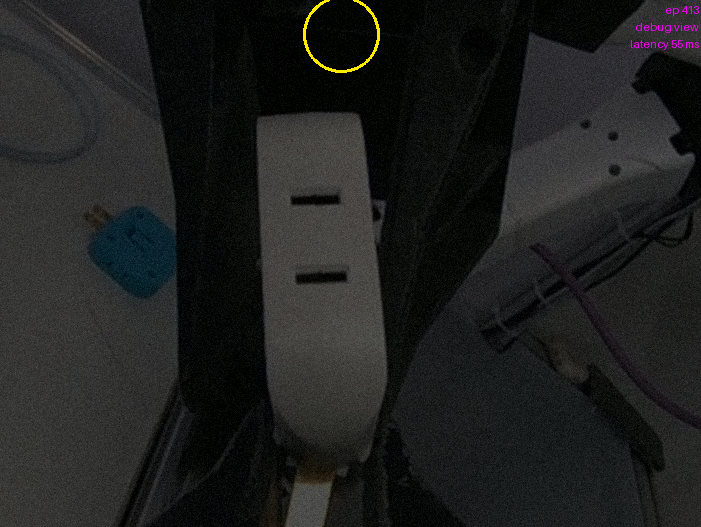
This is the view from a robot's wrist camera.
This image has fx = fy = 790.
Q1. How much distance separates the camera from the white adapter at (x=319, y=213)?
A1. 11 cm.

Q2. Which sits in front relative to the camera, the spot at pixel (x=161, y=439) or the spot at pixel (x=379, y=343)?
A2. The spot at pixel (x=379, y=343).

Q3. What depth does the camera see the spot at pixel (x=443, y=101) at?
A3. 15 cm.

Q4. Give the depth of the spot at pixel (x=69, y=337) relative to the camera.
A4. 49 cm.

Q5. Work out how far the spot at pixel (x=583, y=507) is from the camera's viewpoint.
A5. 77 cm.

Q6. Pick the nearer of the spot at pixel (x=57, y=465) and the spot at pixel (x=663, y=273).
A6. The spot at pixel (x=57, y=465).

